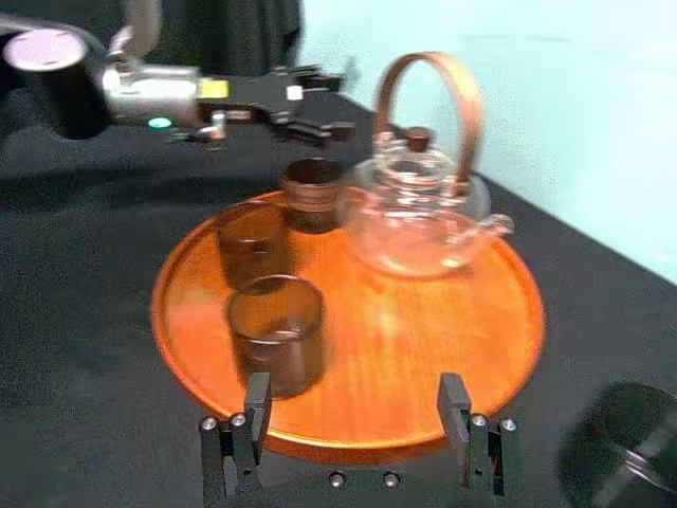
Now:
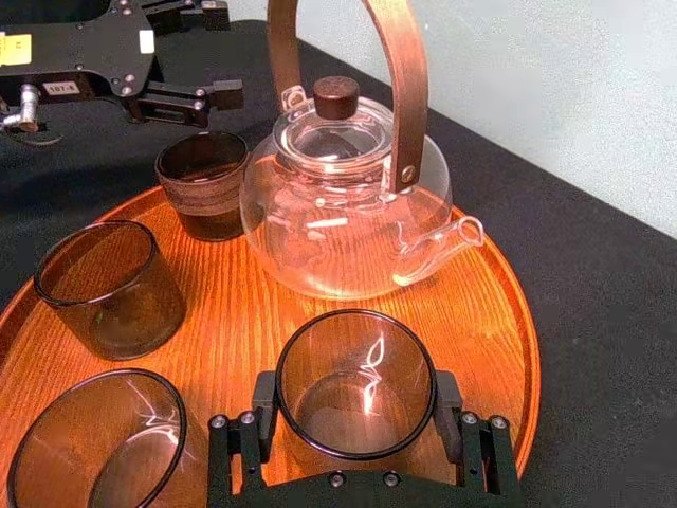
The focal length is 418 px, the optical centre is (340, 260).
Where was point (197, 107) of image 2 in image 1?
[322, 135]
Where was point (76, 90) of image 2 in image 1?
[248, 116]
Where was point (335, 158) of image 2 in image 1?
[413, 174]
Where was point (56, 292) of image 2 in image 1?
[219, 239]
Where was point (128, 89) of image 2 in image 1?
[282, 119]
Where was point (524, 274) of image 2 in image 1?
[535, 278]
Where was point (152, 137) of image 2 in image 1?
[260, 162]
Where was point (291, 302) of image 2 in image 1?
[366, 274]
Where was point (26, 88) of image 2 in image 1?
[220, 112]
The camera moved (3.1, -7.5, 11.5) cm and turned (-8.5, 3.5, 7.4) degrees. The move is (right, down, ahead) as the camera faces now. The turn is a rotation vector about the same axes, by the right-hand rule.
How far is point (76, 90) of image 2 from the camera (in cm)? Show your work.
Match in image 1: (248, 116)
Lens distortion: small
Corrected for the turn = (248, 116) rotated by (8.5, -3.5, -7.4) degrees = (190, 55)
Disparity in x = 190 - 76 = 114 px
Pixels from centre = 190 - 340 = -150 px
Depth = (focal length · move right - pixels from centre · move ahead) / disparity = (418 · 3.1 - (-150) · 11.5) / 114 = (1295.8 - (-1725)) / 114 = 3020.8 / 114 = 26.5 cm
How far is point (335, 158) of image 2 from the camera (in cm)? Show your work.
Match in image 1: (413, 174)
Lens distortion: small
Corrected for the turn = (413, 174) rotated by (8.5, -3.5, -7.4) degrees = (373, 100)
Disparity in y = 100 - 158 = -58 px
Pixels from centre = 100 - 260 = -160 px
Depth = (focal length · move down - pixels from centre · move ahead) / disparity = (418 · (-7.5) - (-160) · 11.5) / (-58) = (-3135 - (-1840)) / (-58) = -1295 / (-58) = 22.3 cm
